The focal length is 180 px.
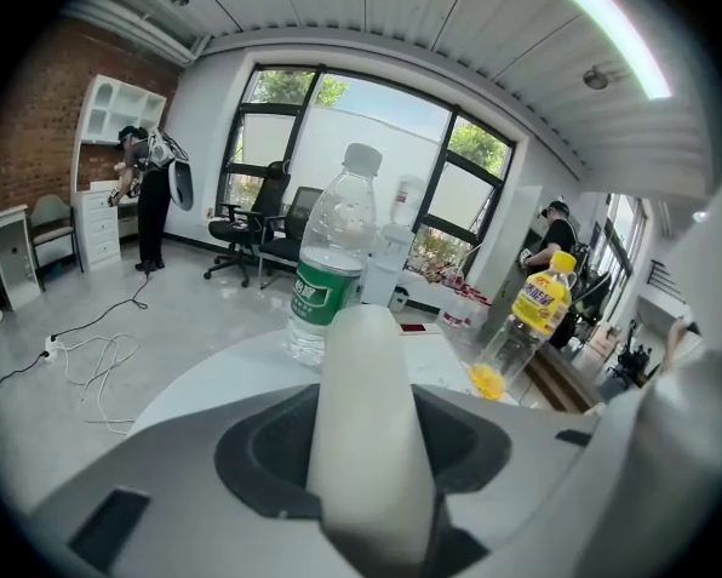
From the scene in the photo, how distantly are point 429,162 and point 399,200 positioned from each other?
3.051ft

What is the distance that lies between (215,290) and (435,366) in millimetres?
1806

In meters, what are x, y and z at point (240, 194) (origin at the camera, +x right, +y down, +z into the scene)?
(-1.659, -1.315, 2.099)

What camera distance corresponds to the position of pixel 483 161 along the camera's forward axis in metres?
1.851

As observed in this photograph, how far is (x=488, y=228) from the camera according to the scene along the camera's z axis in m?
2.072

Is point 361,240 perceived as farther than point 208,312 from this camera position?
No

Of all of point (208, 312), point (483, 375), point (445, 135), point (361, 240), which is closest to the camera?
point (361, 240)

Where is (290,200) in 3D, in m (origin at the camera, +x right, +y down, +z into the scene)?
(-0.898, -1.128, 2.110)

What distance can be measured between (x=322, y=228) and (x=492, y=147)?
3.032 m

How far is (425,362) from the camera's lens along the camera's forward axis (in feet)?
0.621

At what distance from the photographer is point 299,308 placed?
169 mm

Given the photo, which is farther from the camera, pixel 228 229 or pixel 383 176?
pixel 383 176

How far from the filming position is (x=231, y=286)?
1.487 m

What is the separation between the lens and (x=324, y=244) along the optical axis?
151 mm

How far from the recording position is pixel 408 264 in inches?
87.03

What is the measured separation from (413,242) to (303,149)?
1.820 m

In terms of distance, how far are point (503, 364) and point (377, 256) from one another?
160.7 centimetres

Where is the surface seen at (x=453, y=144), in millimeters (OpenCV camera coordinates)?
(1154, -1822, 1804)

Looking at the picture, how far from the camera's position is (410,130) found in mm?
1796

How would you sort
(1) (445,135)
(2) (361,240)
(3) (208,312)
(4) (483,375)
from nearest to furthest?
1. (2) (361,240)
2. (4) (483,375)
3. (3) (208,312)
4. (1) (445,135)

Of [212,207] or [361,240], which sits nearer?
[361,240]

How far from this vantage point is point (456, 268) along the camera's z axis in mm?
2182

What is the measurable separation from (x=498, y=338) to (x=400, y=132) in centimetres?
255.8
